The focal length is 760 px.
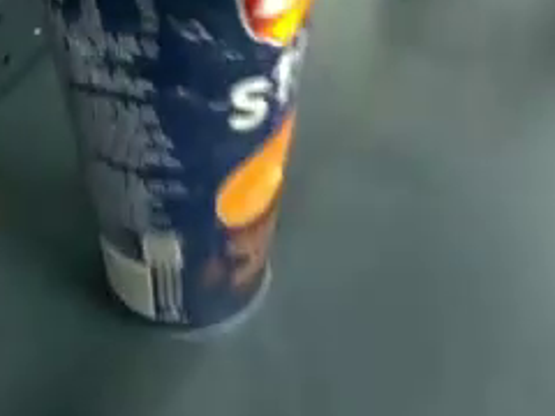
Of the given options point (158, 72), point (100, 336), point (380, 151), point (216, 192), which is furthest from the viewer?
point (380, 151)

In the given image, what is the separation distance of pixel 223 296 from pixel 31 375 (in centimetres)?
7.6

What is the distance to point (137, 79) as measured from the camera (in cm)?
19.3

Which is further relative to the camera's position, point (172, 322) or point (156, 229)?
point (172, 322)

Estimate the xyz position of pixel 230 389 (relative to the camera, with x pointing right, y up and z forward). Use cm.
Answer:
(-1.7, -6.6, 27.1)

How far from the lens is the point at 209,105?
0.200 meters

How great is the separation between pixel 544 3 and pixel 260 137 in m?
0.267

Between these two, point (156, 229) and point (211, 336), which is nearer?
point (156, 229)

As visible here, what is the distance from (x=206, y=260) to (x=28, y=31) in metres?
0.183

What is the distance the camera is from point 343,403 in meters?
0.270

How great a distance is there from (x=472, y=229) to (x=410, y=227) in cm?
2.6

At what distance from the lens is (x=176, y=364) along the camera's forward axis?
0.277 meters

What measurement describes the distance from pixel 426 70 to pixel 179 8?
0.232 m

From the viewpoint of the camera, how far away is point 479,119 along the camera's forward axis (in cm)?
36.2

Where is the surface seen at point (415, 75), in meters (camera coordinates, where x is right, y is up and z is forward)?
(0.067, 0.066, 0.382)

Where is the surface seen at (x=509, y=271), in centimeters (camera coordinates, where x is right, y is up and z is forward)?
(9.1, -2.6, 30.7)

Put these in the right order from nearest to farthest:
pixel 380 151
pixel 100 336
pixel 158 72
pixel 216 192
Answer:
pixel 158 72 < pixel 216 192 < pixel 100 336 < pixel 380 151

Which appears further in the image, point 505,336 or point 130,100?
point 505,336

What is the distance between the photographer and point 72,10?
0.604 feet

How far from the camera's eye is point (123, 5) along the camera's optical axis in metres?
0.176

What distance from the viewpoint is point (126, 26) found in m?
0.181

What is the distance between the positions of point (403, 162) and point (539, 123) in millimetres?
71

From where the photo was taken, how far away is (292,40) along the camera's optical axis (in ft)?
0.655
